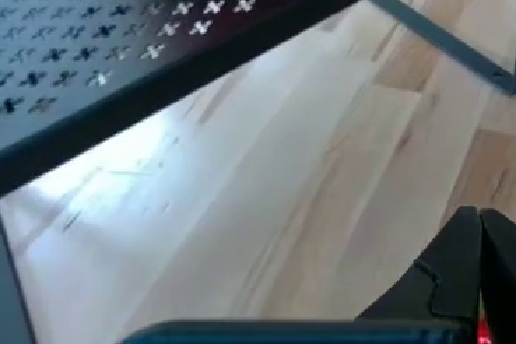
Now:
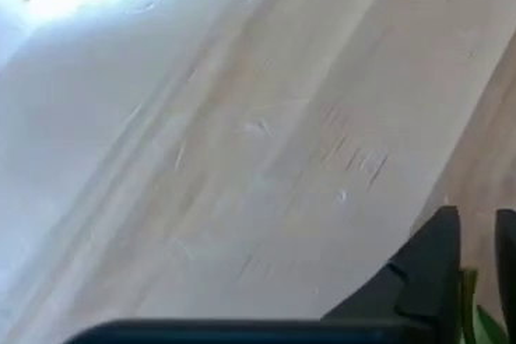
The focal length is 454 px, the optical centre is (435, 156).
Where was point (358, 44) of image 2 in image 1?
[376, 197]
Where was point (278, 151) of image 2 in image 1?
[341, 257]
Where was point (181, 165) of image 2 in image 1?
[289, 272]
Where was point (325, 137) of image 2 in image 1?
[364, 247]
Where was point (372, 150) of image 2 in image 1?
[390, 249]
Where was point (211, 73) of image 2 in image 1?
[300, 223]
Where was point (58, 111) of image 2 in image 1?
[219, 254]
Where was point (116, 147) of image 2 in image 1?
[253, 268]
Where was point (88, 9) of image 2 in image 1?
[229, 199]
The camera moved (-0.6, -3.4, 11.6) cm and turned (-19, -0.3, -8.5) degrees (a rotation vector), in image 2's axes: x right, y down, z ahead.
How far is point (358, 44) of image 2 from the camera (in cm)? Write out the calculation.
In image 1: (376, 197)
Lens distortion: small
Corrected for the turn = (376, 197) rotated by (19, 0.3, 8.5) degrees = (383, 35)
Parallax in x = 383 − 358 = 25 px
Pixels from centre = 383 − 435 = -52 px
Depth = (focal length × move right − pixels from centre × move ahead) / parallax = (454 × (-0.6) − (-52) × 11.6) / 25 = (-272.4 − (-603.2)) / 25 = 330.8 / 25 = 13.2 cm
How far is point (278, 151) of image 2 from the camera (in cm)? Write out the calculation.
In image 1: (341, 257)
Lens distortion: small
Corrected for the turn = (341, 257) rotated by (19, 0.3, 8.5) degrees = (342, 91)
Parallax in x = 342 − 278 = 64 px
Pixels from centre = 342 − 435 = -93 px
Depth = (focal length × move right − pixels from centre × move ahead) / parallax = (454 × (-0.6) − (-93) × 11.6) / 64 = (-272.4 − (-1078.8)) / 64 = 806.4 / 64 = 12.6 cm
